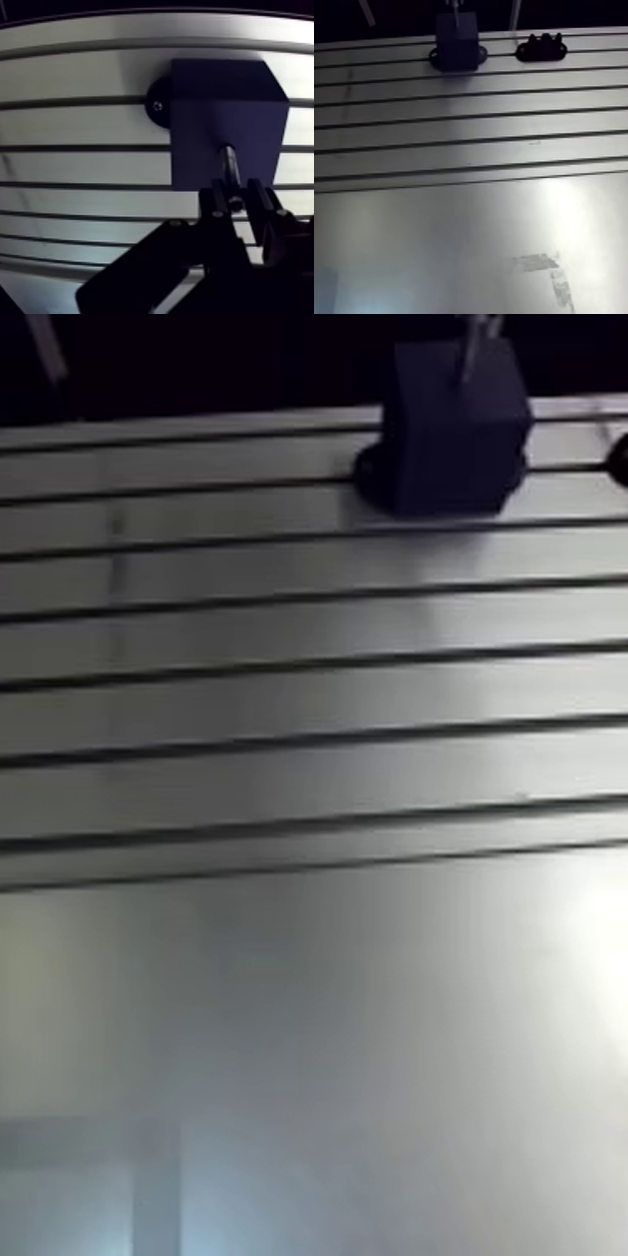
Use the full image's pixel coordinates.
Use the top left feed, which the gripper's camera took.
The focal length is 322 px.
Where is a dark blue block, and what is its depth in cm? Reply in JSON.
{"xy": [219, 100], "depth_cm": 18.8}
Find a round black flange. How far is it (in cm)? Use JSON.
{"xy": [157, 101], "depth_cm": 25.3}
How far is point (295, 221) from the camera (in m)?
0.131
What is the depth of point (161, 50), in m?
0.238
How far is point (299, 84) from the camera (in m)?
0.252
